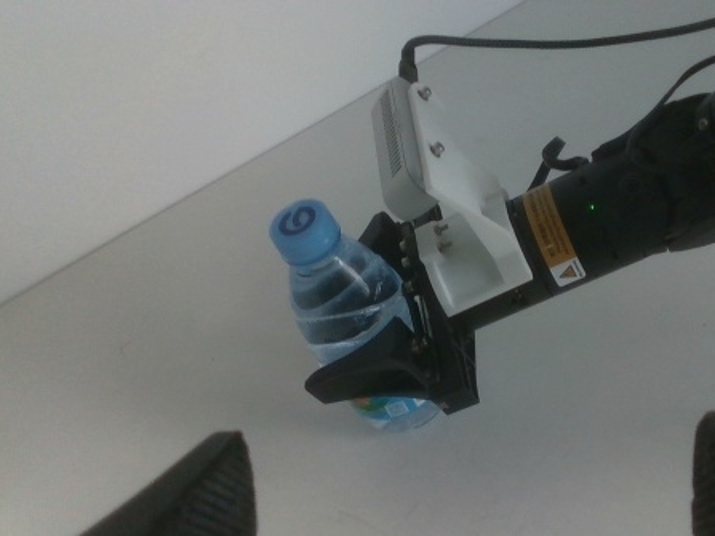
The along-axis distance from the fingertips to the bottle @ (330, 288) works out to 0.235 m.
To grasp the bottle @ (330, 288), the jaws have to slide left.
